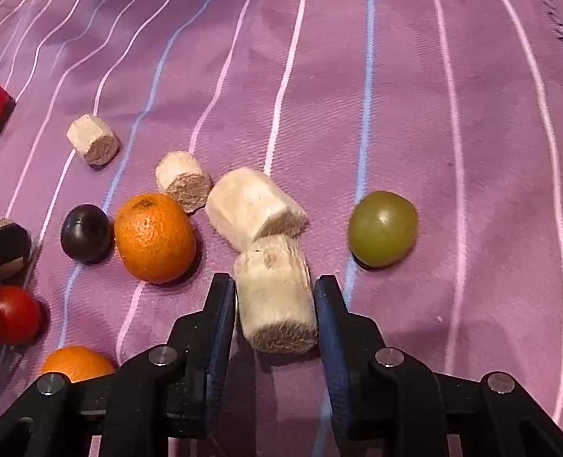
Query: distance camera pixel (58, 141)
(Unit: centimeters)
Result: Estimated at 21.0 cm.
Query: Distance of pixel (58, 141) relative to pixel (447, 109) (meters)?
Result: It comes to 0.232 m.
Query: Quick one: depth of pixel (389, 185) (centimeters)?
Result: Approximately 15.1 cm.
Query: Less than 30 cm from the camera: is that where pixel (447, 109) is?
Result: yes
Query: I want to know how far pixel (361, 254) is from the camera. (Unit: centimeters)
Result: Looks like 13.3 cm.
